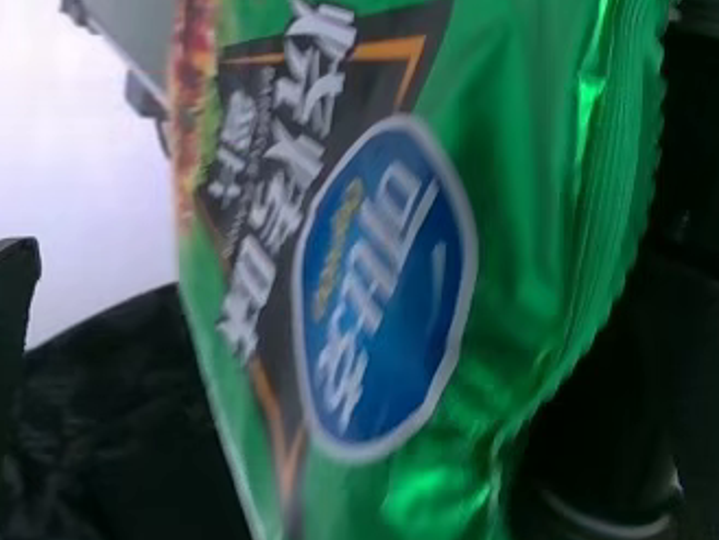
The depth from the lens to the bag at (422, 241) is 0.10 m.
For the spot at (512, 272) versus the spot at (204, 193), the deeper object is the spot at (204, 193).
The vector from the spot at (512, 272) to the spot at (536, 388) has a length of 0.01 m.
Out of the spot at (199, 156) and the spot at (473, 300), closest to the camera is the spot at (473, 300).
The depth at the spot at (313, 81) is 0.13 m.
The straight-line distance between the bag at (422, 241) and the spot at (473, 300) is 0.01 m.
